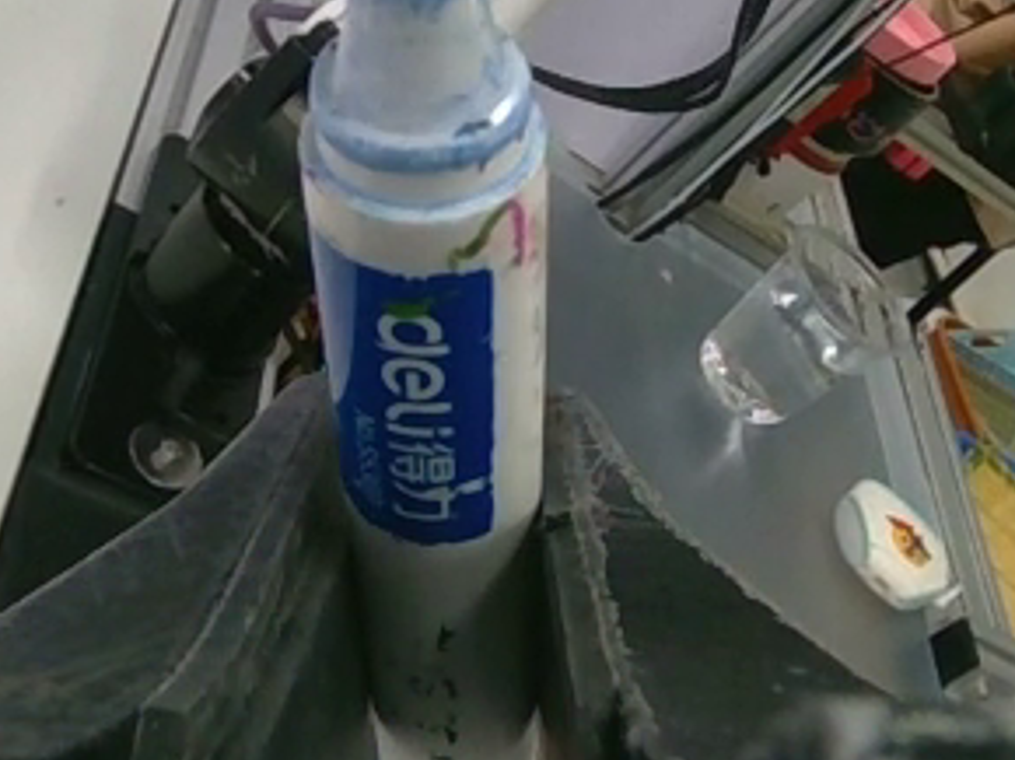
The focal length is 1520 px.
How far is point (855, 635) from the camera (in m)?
0.80
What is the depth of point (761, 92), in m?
0.87
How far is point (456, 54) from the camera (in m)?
0.08
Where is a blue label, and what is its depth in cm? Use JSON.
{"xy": [411, 327], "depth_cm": 8.8}
